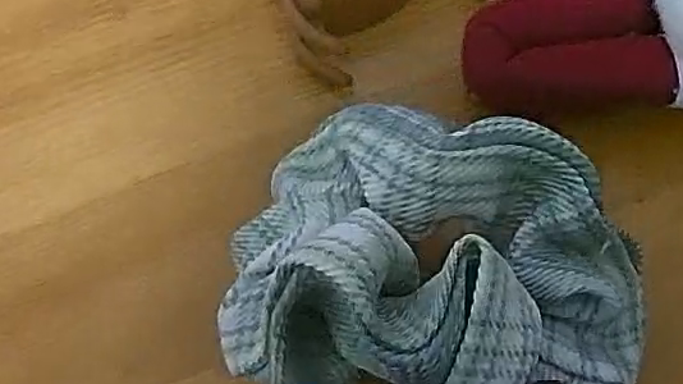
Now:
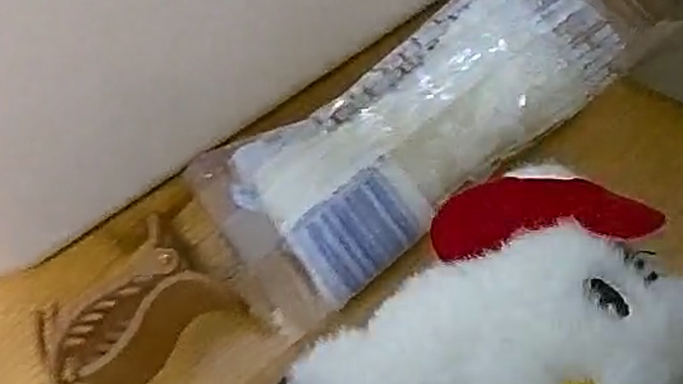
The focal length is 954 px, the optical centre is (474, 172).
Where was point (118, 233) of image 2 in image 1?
out of view
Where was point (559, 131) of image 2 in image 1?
out of view
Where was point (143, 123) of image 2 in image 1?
out of view
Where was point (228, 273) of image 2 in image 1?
out of view
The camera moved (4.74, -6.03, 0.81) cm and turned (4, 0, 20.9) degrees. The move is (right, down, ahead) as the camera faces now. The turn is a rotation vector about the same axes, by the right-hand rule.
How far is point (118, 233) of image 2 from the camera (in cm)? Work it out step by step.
Match in image 1: out of view, so can't triangulate
Depth: about 24.8 cm
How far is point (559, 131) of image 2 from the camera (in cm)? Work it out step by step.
Match in image 1: out of view, so can't triangulate
Depth: about 24.7 cm
